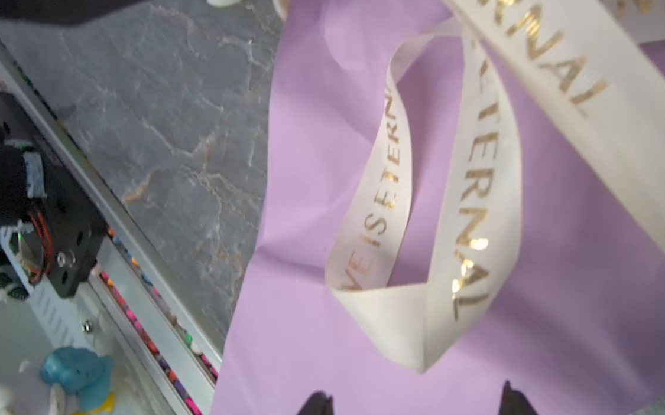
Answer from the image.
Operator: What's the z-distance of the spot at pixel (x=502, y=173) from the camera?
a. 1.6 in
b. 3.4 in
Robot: b
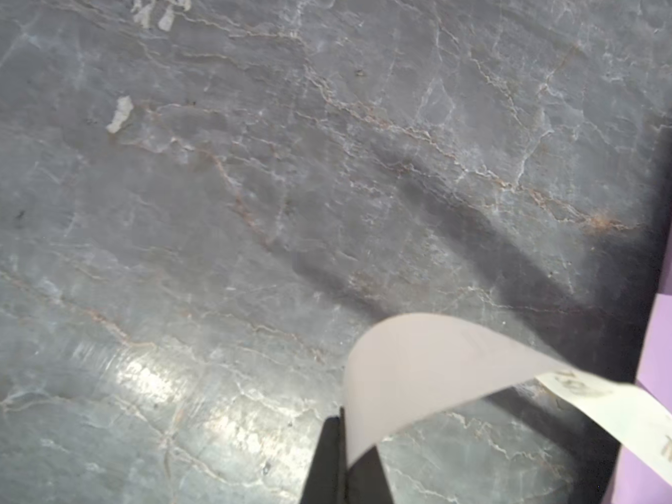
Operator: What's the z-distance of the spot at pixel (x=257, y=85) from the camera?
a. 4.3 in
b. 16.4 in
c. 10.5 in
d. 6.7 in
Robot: d
